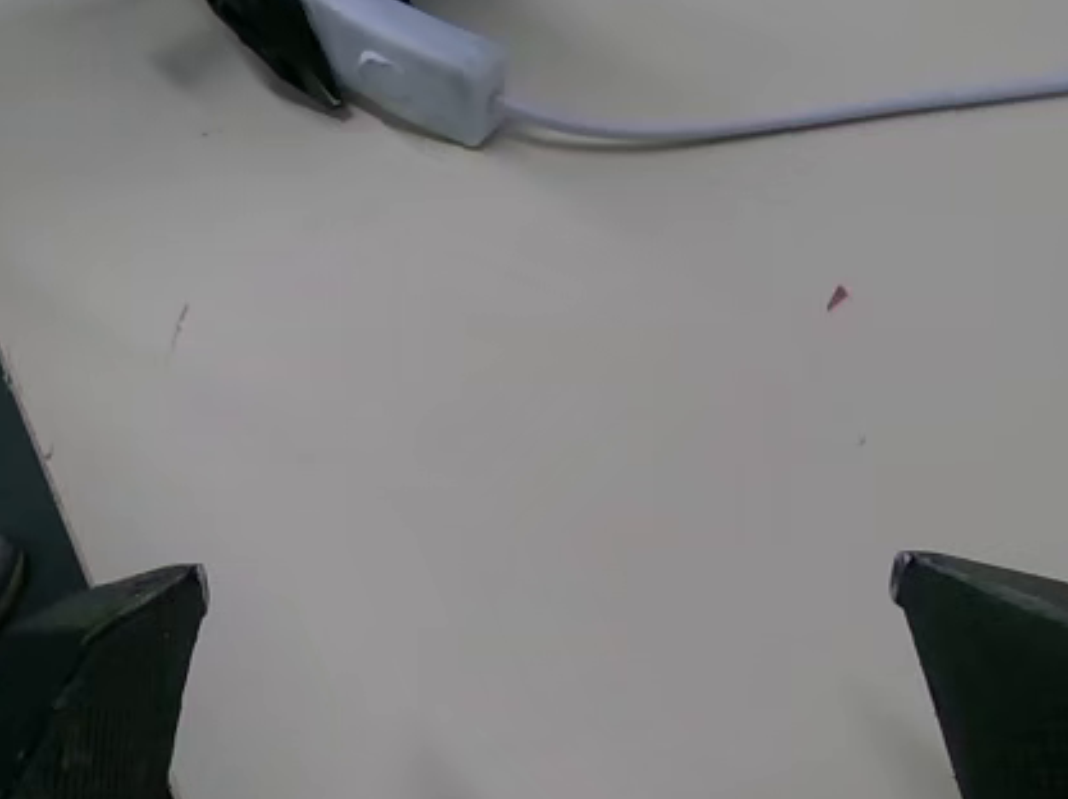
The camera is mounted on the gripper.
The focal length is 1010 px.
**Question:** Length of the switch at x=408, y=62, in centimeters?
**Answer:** 5.9 cm

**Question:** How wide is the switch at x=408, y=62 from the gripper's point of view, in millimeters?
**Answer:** 28 mm

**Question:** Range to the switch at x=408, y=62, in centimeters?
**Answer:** 25.2 cm

